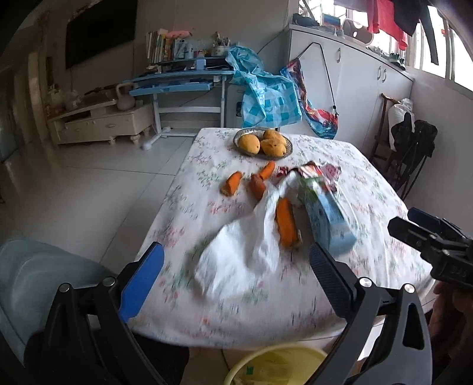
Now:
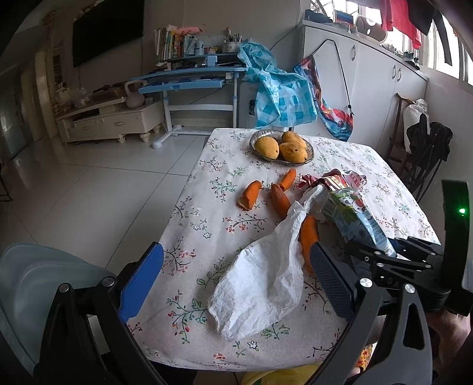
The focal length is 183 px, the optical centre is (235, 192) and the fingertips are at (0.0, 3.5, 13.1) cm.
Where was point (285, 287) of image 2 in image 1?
[261, 256]
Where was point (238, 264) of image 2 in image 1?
[220, 237]
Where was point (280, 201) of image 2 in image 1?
[258, 188]
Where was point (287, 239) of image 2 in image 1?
[262, 216]
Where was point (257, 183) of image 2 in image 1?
[239, 173]
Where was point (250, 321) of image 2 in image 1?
[231, 284]
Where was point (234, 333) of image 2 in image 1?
[217, 295]
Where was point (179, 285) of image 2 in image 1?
[169, 257]
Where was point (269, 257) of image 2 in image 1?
[247, 232]
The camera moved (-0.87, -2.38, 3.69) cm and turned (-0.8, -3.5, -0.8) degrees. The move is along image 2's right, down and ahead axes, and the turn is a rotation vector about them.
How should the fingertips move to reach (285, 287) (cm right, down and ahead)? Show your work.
Same point in image 1: (261, 256)
Lens distortion: too large to triangulate
Estimated depth ≈ 16.1 cm
Right of the camera ≈ 5.0 cm
Down from the camera ≈ 9.5 cm
Offset = (right, down, depth) − fingertips = (5.0, 9.5, 16.1) − (0.0, 3.5, 13.1) = (5.0, 6.0, 3.0) cm
Would the fingertips close on that exact spot? no
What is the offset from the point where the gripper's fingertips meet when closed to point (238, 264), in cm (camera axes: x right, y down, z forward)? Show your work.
Same point in image 1: (220, 237)
Lens distortion: too large to triangulate
Estimated depth ≈ 17.2 cm
Right of the camera ≈ 0.3 cm
Down from the camera ≈ 7.1 cm
Offset = (right, down, depth) − fingertips = (0.3, 7.1, 17.2) − (0.0, 3.5, 13.1) = (0.3, 3.6, 4.1) cm
Would the fingertips close on that exact spot? no
